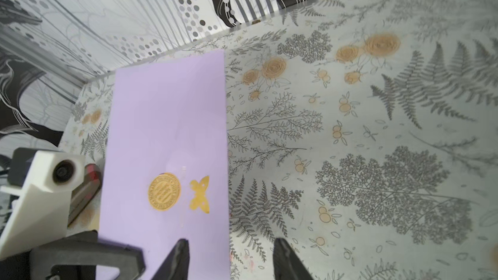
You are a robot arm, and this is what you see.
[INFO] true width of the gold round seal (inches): 1.1
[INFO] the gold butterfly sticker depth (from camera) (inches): 5.7
